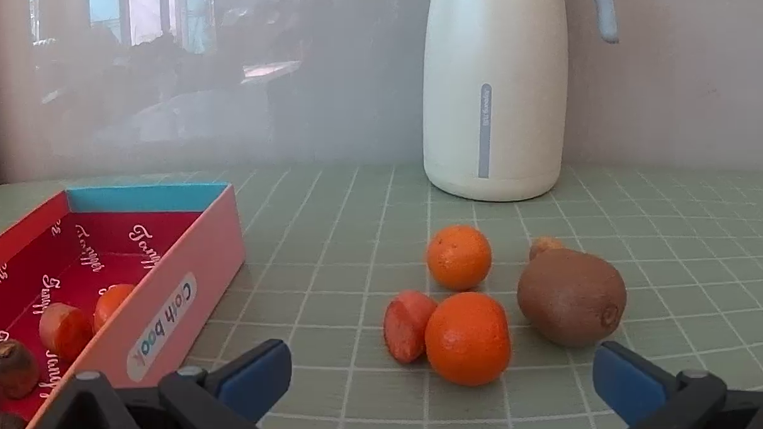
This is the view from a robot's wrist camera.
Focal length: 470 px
Q: From where this photo was taken, how far away is the tangerine @ (466, 328)? Answer in cm.
A: 19.3
Q: Which is closer to the camera if you compare the box and the white thermos jug?
A: box
Q: distance the tangerine @ (466, 328) and the box @ (176, 271)
Answer in cm.
A: 14.3
